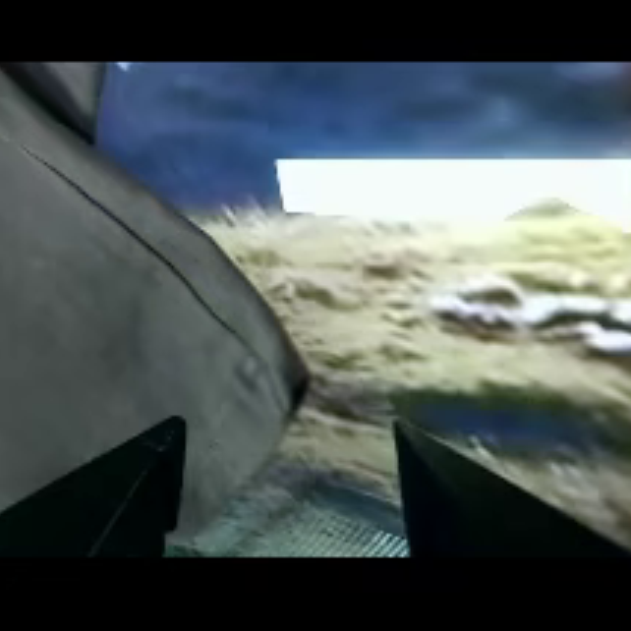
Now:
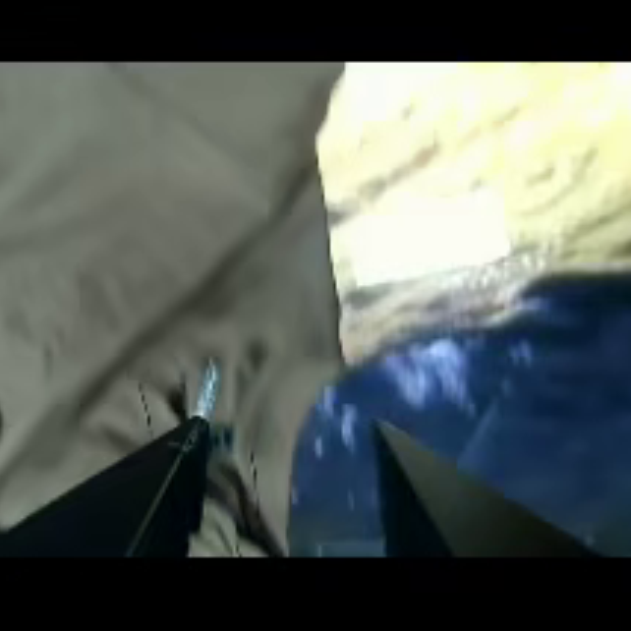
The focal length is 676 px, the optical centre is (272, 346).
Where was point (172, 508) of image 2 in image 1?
on the gripper
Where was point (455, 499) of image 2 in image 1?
on the gripper
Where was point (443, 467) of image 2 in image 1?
on the gripper
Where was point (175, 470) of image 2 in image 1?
on the gripper
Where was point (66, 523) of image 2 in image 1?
on the gripper
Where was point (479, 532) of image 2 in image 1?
on the gripper
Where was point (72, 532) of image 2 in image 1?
on the gripper
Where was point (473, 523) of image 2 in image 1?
on the gripper
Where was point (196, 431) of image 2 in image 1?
on the gripper
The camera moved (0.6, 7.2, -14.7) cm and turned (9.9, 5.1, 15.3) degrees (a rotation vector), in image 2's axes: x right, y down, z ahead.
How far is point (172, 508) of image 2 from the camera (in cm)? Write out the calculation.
In image 1: it moves with the camera, so can't triangulate
Depth by eye ≈ 15.8 cm
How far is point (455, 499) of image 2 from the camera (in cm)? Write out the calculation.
In image 1: it moves with the camera, so can't triangulate
Depth by eye ≈ 14.2 cm
